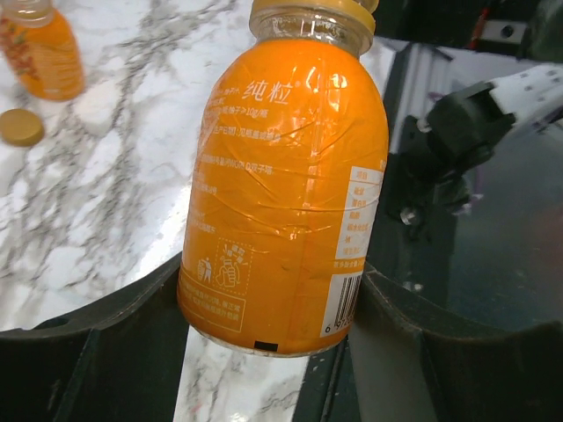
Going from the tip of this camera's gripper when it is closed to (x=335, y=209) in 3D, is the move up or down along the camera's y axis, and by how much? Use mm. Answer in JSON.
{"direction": "up", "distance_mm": 20}

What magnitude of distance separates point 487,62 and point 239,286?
0.775 metres

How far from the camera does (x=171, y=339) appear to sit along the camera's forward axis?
0.110 m

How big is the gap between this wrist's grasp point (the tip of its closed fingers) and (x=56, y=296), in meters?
0.259

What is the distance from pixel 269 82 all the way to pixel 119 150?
1.129 ft

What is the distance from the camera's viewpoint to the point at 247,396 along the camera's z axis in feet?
1.072

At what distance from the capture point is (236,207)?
9.2 cm

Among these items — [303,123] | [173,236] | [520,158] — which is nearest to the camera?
[303,123]

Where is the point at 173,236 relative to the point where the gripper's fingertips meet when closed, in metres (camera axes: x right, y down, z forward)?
(-0.110, 0.003, 0.215)

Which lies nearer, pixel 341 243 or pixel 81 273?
pixel 341 243

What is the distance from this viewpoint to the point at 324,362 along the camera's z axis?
0.365 meters

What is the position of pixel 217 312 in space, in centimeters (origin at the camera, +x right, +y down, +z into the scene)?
(-1.9, 2.7, 9.7)

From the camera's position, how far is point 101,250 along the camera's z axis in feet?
1.098

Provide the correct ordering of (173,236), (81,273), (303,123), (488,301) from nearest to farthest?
(303,123)
(81,273)
(173,236)
(488,301)

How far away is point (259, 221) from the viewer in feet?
0.298

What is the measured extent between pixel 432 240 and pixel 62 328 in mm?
478

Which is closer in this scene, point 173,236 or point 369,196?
point 369,196

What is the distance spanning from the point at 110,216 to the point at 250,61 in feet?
1.013

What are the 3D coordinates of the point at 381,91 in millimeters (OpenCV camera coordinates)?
(163, -206, 572)

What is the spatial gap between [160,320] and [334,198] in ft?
0.204

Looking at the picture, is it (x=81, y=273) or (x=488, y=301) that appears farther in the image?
(x=488, y=301)

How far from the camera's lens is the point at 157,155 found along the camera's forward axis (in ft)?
1.291

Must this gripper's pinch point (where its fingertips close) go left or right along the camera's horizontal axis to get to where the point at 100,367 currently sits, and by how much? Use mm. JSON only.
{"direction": "left", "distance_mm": 31}

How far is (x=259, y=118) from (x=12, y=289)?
32.5cm

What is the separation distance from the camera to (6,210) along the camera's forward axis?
321 millimetres

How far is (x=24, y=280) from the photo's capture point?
304mm

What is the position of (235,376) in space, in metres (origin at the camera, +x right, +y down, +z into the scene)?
(-0.047, 0.156, 0.330)
